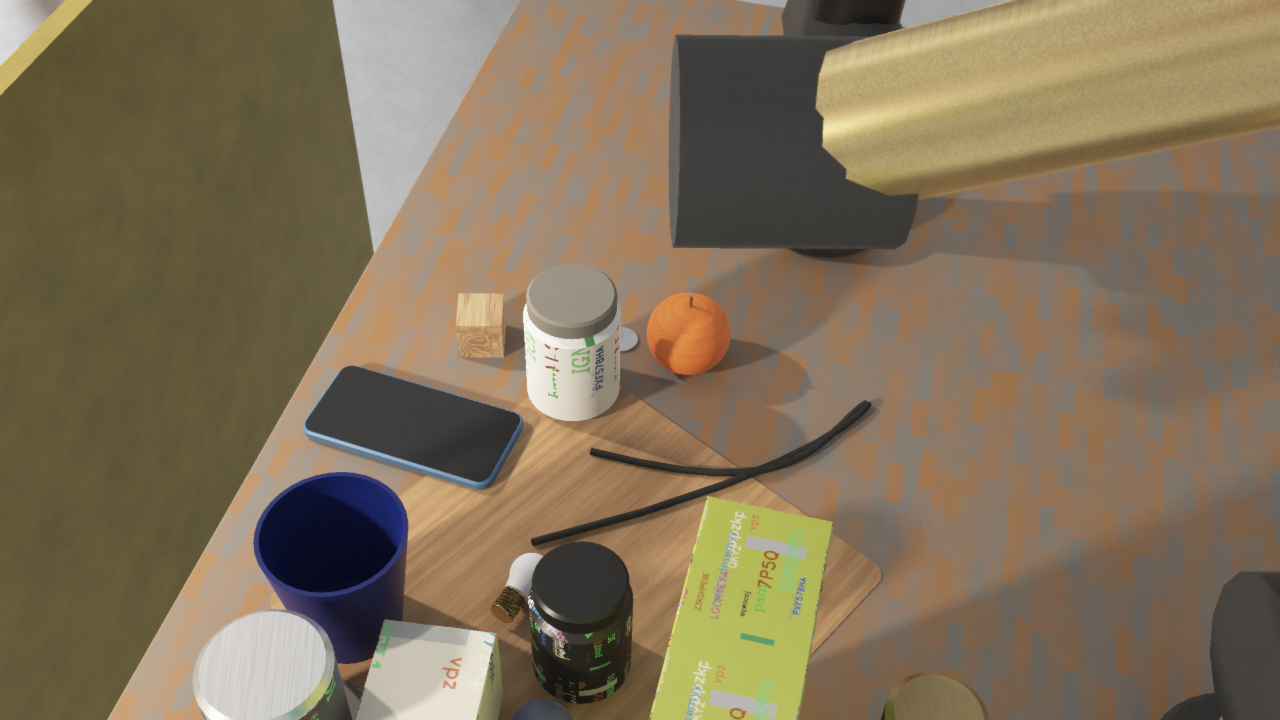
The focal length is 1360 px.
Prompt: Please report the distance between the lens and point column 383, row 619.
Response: 32.2 inches

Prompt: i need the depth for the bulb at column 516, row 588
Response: 33.8 inches

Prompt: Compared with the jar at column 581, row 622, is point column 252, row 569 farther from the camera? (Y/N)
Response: Y

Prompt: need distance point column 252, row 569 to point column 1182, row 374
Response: 27.2 inches

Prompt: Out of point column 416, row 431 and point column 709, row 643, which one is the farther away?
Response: point column 416, row 431

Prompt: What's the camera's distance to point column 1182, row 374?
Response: 40.6 inches

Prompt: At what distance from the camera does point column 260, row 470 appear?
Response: 37.3 inches

